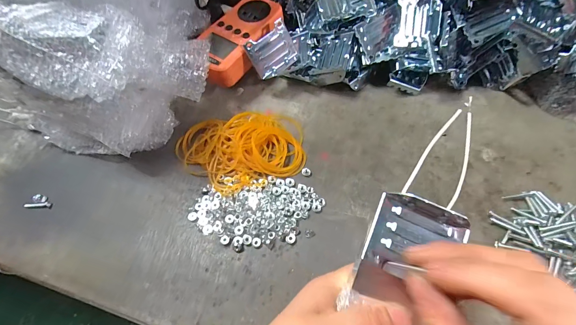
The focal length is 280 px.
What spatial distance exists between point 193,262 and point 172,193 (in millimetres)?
80

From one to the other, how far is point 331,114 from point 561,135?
252mm

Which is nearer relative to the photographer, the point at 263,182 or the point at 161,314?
the point at 161,314

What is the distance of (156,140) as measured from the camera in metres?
0.324

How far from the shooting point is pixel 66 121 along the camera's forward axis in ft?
1.014

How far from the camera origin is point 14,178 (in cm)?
32.2

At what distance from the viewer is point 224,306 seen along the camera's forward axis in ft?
0.796

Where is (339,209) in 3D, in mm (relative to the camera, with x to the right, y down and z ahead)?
(51, 47, 282)

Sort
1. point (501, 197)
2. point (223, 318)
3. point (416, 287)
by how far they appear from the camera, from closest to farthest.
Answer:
point (416, 287)
point (223, 318)
point (501, 197)

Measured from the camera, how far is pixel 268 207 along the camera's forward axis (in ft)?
0.921

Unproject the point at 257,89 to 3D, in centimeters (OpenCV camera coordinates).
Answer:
(-4.1, -9.7, 37.7)

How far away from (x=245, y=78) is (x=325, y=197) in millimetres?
203

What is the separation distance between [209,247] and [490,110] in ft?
1.148

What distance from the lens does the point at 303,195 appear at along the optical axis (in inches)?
11.35

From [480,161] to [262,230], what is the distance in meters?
0.242

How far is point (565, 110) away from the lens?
0.315 m

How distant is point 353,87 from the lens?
14.16 inches

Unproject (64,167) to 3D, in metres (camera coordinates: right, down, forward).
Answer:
(-0.257, 0.005, 0.324)

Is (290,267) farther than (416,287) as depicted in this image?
Yes

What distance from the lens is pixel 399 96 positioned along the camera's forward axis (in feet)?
1.166

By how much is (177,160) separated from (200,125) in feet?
0.168

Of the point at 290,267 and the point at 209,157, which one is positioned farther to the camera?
the point at 209,157

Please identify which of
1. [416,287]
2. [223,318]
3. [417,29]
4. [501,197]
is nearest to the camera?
[416,287]
